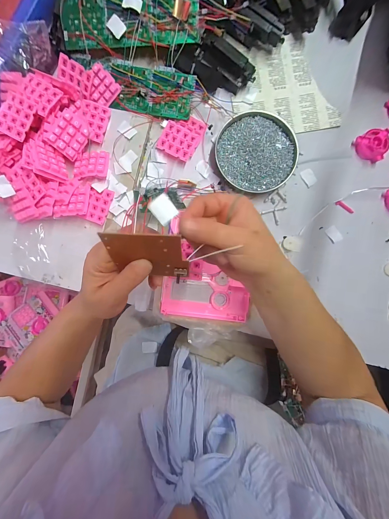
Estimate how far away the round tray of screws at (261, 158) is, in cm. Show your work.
Opposite edges: (213, 152), (298, 152)
True size ≈ 14.4 cm
Size in the image = 298 - 213 = 85 px
Focal length ≈ 220 px
Depth = focal length * true size / size in the image = 220 * 14.4 / 85 = 37.3 cm
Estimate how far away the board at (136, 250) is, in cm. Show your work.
Opposite edges: (98, 233), (187, 274)
True size ≈ 8.7 cm
Size in the image = sqrt((187 - 98)^2 + (274 - 233)^2) = 98 px
Depth = focal length * true size / size in the image = 220 * 8.7 / 98 = 19.5 cm
